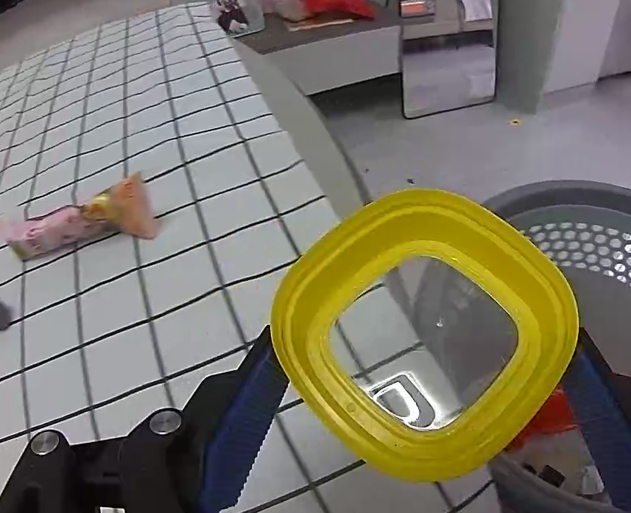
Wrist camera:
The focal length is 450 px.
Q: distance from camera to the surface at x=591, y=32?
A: That's 134 cm.
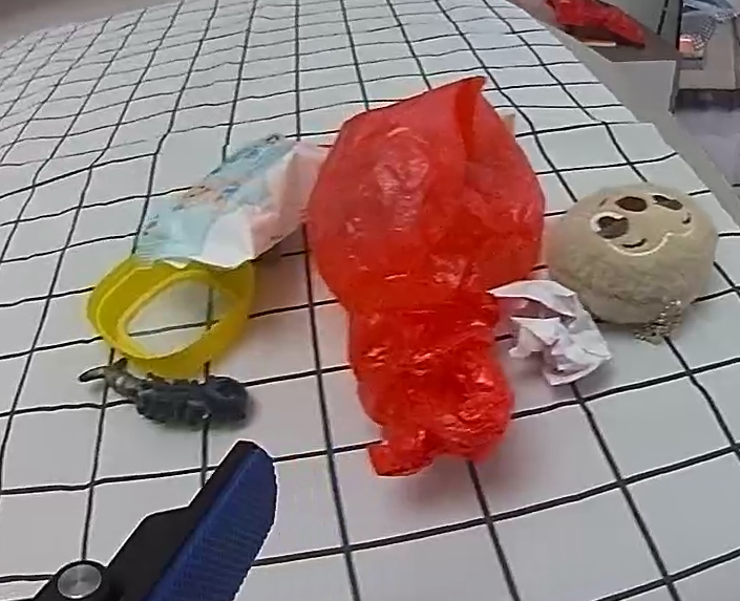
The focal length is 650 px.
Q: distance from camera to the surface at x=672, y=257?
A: That's 23 cm.
